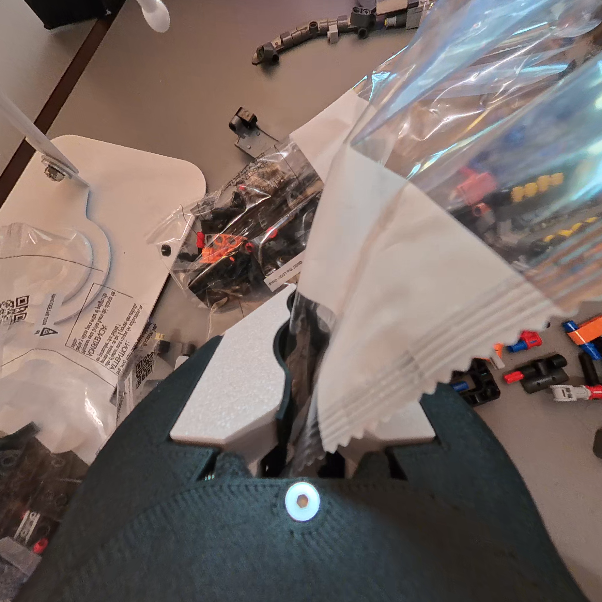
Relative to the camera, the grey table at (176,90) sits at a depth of 10 in.
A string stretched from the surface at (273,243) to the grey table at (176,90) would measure 8 in.
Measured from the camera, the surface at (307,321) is 4 in away.
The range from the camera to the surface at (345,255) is 3 in.
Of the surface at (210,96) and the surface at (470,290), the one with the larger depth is the surface at (210,96).
